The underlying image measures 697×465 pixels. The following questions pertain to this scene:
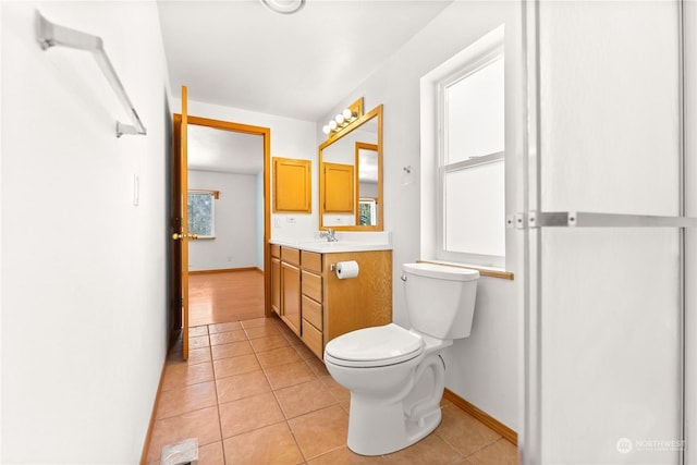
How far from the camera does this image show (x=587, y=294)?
65 cm

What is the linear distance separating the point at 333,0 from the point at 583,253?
1.85m

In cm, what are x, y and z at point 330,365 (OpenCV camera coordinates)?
(-8, 59, 138)

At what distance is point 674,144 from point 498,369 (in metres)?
1.15

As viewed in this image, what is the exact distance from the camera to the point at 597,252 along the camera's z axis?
0.67 metres

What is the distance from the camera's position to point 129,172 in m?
1.14

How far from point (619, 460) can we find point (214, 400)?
1823 mm

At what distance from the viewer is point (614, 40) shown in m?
0.71

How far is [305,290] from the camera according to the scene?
7.71 ft

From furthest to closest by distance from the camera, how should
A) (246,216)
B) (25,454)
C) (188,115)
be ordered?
(246,216) → (188,115) → (25,454)

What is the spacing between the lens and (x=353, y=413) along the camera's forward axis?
142 cm

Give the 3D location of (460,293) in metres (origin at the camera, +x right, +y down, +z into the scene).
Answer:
(0.54, 0.30, 1.51)

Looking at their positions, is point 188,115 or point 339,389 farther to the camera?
point 188,115

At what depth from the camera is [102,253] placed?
83 cm

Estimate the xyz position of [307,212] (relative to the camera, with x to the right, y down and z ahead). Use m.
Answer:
(-0.47, -0.23, 3.60)

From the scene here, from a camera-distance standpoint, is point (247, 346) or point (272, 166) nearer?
point (247, 346)

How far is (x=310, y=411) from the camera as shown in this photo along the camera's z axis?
1.69m

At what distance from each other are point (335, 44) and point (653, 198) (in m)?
2.03

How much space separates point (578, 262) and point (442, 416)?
1.39m

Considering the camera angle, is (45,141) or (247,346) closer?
(45,141)

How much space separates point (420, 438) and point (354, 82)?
8.55 ft

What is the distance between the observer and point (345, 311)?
2.11 metres

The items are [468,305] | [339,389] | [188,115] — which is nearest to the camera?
[468,305]
